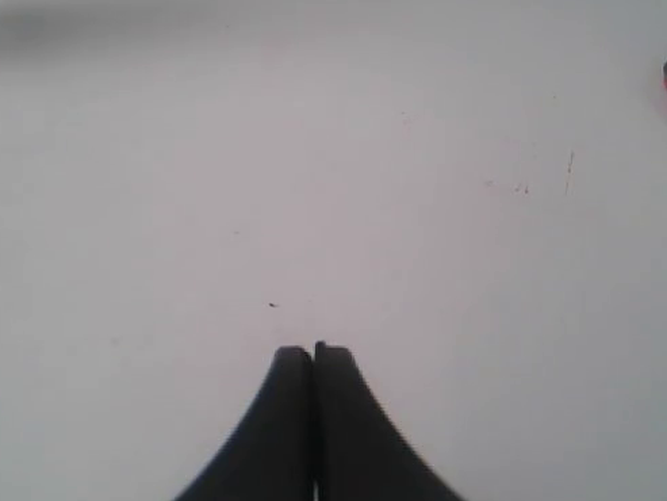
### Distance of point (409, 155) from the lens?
36.6 cm

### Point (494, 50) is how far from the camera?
43.6 cm

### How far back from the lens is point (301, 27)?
47.8 cm

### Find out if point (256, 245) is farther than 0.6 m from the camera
No

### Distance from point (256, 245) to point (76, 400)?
10.6 cm

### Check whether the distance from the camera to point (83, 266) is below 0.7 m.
Yes

